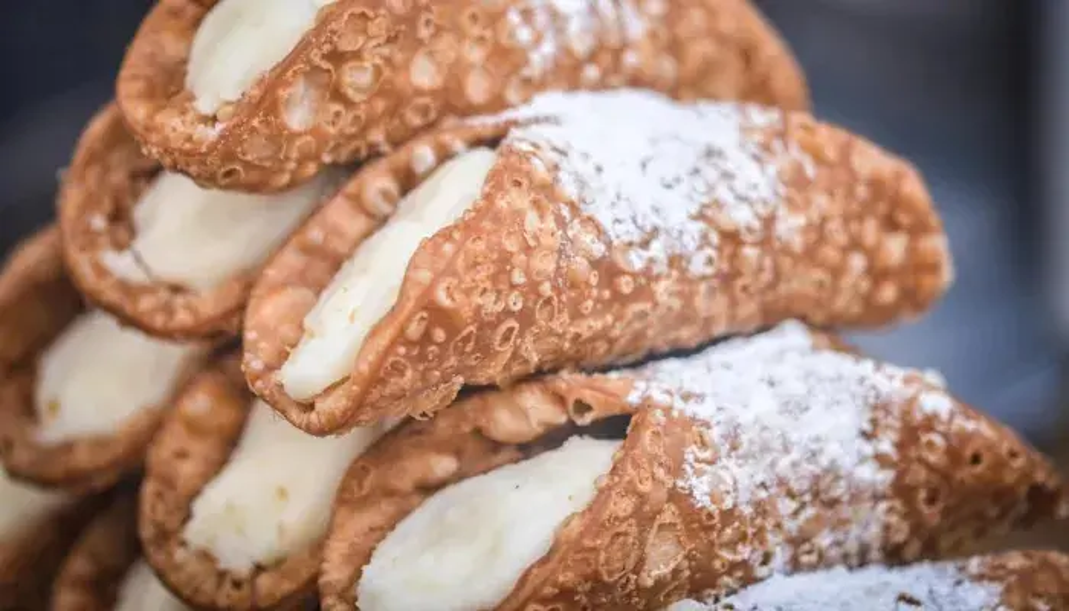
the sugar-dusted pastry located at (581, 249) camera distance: 11.5 in
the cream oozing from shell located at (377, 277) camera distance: 11.1 in
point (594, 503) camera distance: 11.0 in
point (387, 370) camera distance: 10.5 in
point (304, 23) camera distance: 11.3 in
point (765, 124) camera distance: 13.4 in
